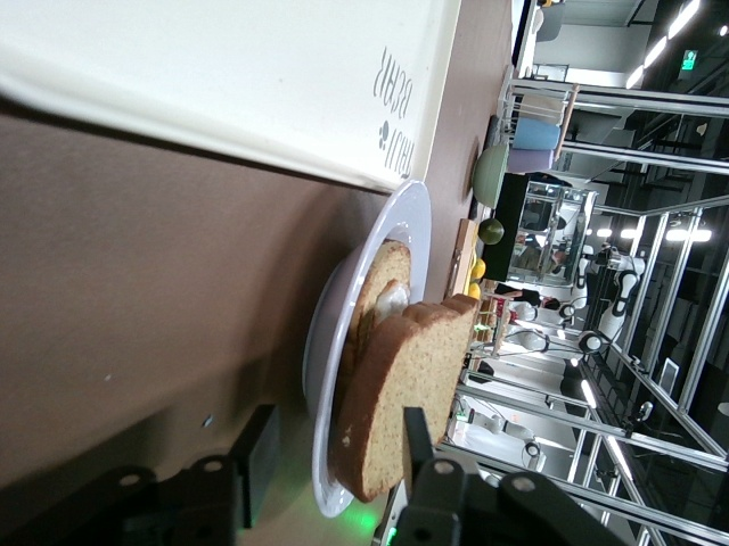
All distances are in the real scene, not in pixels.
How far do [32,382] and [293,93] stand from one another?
13.2 cm

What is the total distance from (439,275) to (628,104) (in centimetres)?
88.7

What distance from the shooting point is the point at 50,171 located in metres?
0.09

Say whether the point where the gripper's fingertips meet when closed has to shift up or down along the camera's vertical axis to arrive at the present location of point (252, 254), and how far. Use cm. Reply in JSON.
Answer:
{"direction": "up", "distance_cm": 7.2}

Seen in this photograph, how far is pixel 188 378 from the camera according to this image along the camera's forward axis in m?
0.15

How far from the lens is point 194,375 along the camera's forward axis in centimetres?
15.6

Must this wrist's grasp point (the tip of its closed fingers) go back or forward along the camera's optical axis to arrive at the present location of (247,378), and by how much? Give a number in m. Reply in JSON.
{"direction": "forward", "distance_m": 0.029}

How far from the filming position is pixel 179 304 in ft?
0.46

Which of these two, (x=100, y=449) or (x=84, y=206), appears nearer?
(x=84, y=206)

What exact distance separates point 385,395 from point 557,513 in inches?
5.28

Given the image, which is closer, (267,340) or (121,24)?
(121,24)

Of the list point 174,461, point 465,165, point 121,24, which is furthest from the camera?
point 465,165

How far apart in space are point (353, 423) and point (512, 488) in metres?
0.13

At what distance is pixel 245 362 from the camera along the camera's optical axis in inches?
7.41

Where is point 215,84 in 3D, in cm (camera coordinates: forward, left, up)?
(13.2, 4.6, 5.8)

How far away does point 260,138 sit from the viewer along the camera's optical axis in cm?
16.0

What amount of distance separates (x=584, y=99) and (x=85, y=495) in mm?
1422

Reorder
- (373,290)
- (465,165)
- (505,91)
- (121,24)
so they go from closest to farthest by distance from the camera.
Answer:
(121,24)
(373,290)
(465,165)
(505,91)

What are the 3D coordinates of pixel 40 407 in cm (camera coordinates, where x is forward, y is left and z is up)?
(10.2, 7.6, -3.0)

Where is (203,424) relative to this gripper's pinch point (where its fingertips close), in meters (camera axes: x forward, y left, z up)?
(0.003, 0.052, 0.006)

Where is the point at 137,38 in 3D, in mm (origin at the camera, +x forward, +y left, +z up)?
(103, 54, 56)

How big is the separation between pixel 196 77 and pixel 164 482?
11.1 cm

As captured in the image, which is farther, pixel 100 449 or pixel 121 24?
pixel 100 449

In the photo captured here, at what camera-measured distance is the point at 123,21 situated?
9.8 centimetres

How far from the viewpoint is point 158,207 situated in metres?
0.12

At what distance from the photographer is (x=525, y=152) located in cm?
114.5

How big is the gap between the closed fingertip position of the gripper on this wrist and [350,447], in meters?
0.06
